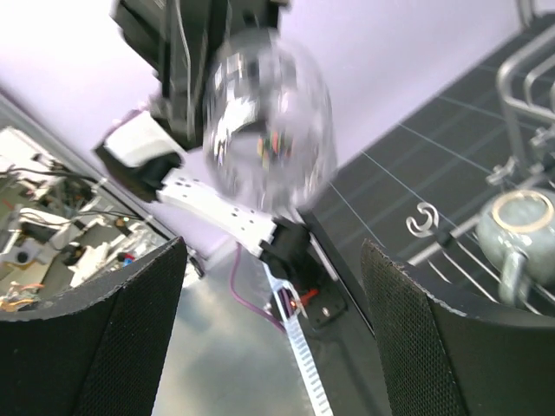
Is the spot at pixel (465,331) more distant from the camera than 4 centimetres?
yes

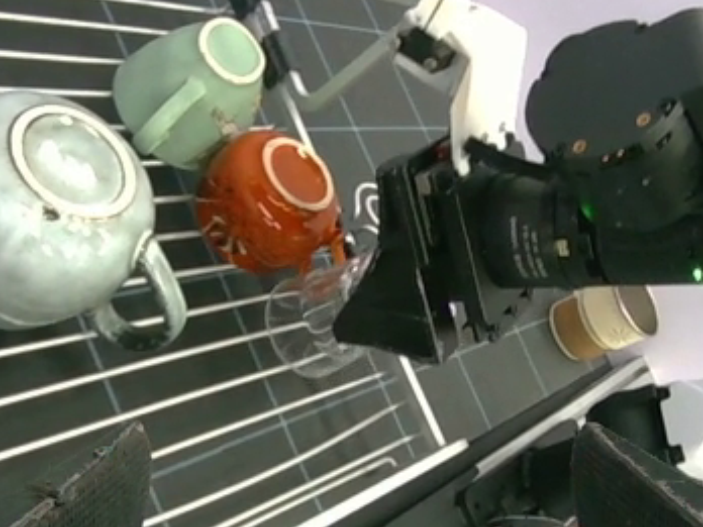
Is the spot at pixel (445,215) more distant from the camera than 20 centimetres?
yes

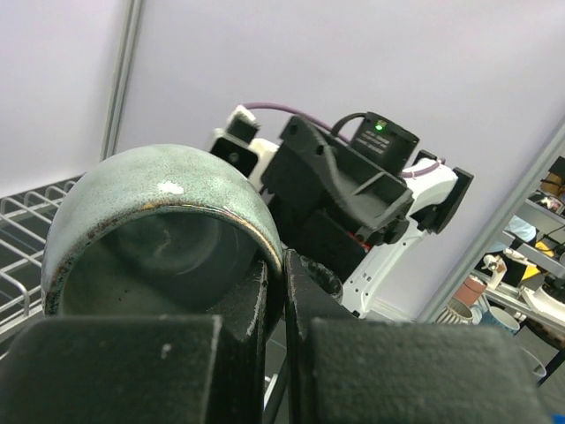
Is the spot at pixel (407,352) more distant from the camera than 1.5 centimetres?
yes

